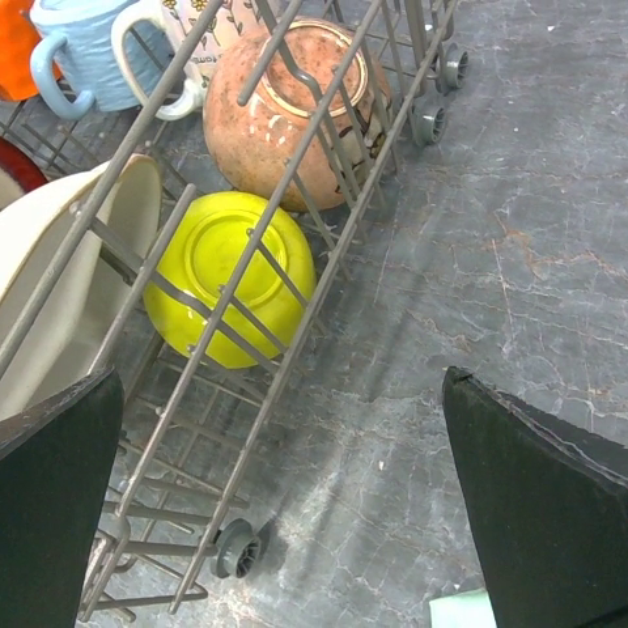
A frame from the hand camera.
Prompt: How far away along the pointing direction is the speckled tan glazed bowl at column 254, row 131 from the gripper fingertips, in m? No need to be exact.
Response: About 0.22 metres, forward only.

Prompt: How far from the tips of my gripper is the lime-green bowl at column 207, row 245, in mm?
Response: About 183 millimetres straight-line.

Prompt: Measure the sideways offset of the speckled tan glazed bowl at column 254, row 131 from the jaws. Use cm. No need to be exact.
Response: 2 centimetres to the left, more or less.

